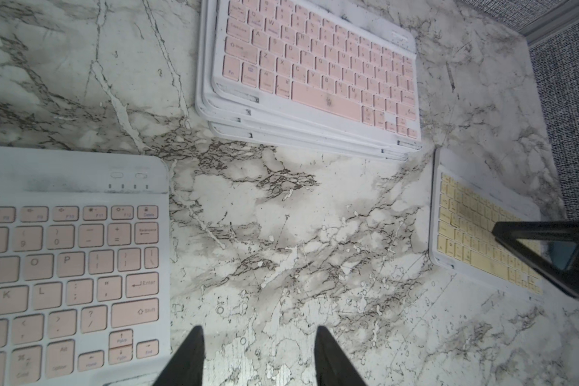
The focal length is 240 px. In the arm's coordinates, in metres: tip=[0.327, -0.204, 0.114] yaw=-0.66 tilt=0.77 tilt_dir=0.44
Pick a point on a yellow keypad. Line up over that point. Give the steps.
Yellow keypad: at (469, 215)
Spot straight below the gripper: (202, 295)
Gap right in the image ≈ 0.350 m
Gap up in the image ≈ 0.073 m
Image right, in the arm's axes = (cos(yaw), sin(yaw)) = (cos(-0.66), sin(-0.66)) = (0.790, -0.613)
Image up, in the arm's axes = (-sin(yaw), cos(yaw)) = (0.613, 0.790)
Move = gap right * image right + gap up * image up = 0.350 * (0.790, -0.613) + 0.073 * (0.613, 0.790) = (0.321, -0.157) m
New position = tip + move = (0.327, -0.204) + (0.321, -0.157) = (0.648, -0.361) m
Length of the move = sqrt(0.321^2 + (-0.157)^2) = 0.357 m
Lined up already (within 0.02 m)? 0.357 >= 0.02, so no
